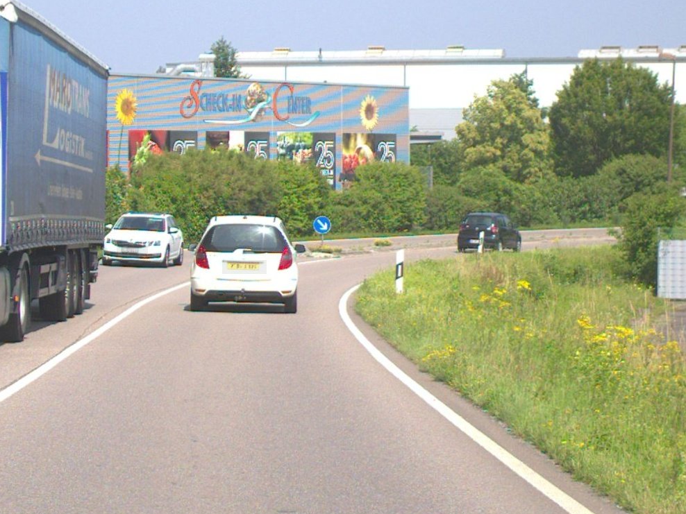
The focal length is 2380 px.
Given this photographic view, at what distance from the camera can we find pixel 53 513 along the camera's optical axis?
1213cm

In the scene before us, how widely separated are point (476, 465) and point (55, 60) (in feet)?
50.5

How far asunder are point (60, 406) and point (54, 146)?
10.5 meters

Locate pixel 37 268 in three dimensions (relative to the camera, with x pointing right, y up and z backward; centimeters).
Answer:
(-366, -14, -2831)

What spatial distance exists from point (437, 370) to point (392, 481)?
9.96m

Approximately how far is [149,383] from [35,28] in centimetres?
673

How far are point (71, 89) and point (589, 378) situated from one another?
11.9 meters

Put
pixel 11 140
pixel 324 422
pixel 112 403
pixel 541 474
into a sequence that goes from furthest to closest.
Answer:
pixel 11 140
pixel 112 403
pixel 324 422
pixel 541 474

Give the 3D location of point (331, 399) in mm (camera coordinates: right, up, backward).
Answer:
(-96, -1187, -19919)

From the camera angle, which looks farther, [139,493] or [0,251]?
[0,251]

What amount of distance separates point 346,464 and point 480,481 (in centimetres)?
127

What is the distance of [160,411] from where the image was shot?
1857cm

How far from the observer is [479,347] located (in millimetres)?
25207

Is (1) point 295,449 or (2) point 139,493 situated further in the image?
(1) point 295,449

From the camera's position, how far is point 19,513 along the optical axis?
39.4 feet

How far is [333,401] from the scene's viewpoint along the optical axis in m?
19.7

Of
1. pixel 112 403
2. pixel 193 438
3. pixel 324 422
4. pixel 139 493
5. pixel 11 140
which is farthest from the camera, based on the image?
pixel 11 140

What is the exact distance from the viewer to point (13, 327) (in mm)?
25681

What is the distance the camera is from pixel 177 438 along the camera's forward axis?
643 inches

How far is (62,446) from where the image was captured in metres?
15.5

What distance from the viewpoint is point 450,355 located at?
24.1 metres

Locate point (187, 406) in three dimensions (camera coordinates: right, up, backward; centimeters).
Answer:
(-124, -119, -1898)
